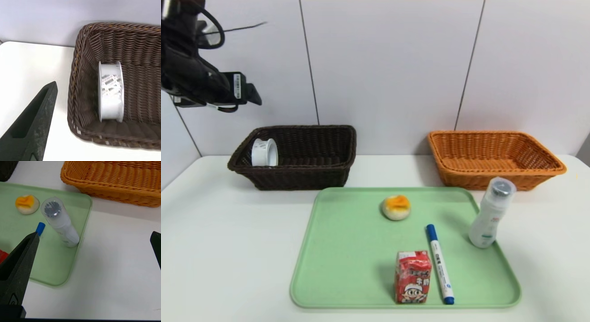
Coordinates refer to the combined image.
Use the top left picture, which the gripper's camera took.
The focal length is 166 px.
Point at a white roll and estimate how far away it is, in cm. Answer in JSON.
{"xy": [110, 92], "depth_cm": 24.7}
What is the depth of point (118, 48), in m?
0.331
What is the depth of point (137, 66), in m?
0.369
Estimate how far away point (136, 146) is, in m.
0.242
